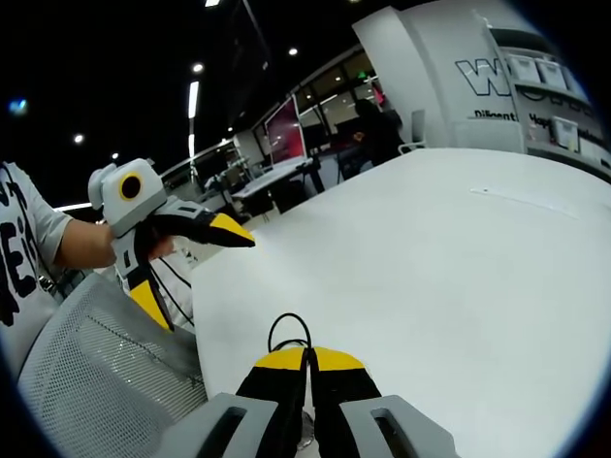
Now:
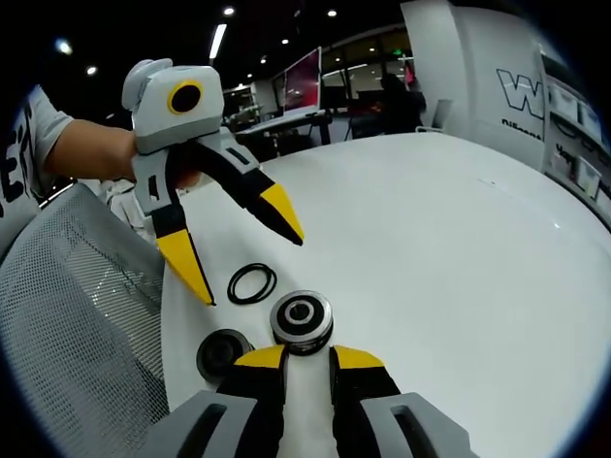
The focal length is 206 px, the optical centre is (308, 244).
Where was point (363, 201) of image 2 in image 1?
[372, 251]
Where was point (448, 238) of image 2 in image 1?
[457, 268]
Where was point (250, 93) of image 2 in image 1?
[234, 147]
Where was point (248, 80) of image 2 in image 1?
[230, 133]
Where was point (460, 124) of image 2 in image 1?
[438, 132]
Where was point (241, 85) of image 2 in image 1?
[224, 140]
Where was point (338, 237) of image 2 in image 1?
[359, 294]
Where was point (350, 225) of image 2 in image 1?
[367, 280]
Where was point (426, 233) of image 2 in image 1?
[436, 269]
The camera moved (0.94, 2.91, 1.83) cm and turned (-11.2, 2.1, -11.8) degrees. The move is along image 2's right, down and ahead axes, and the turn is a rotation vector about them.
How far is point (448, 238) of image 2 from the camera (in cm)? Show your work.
Match in image 1: (457, 268)
Lens distortion: too large to triangulate
Estimated depth ≈ 18.2 cm
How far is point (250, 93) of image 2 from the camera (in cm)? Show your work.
Match in image 1: (234, 147)
Lens distortion: too large to triangulate
Estimated depth ≈ 333.1 cm
